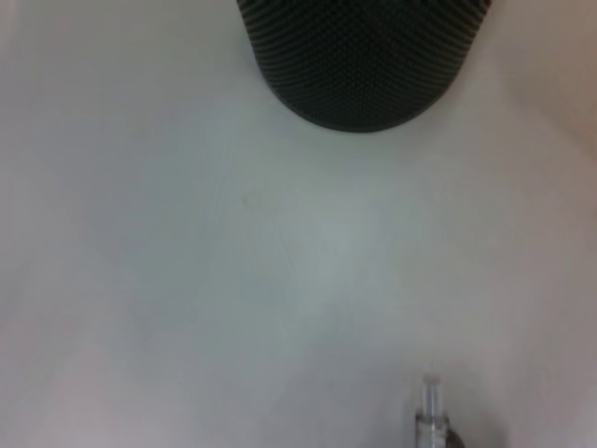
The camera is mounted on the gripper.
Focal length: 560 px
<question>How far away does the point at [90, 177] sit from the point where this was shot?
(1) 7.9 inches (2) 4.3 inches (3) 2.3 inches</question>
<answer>1</answer>
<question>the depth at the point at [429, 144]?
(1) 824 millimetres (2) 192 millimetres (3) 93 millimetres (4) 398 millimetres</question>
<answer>2</answer>
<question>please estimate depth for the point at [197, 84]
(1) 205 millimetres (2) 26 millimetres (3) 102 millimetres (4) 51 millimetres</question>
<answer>1</answer>
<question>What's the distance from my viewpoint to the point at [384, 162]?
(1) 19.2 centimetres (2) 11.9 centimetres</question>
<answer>1</answer>
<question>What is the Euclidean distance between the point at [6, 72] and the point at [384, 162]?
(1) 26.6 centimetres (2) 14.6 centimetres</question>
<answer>2</answer>
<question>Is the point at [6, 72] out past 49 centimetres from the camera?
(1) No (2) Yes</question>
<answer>1</answer>
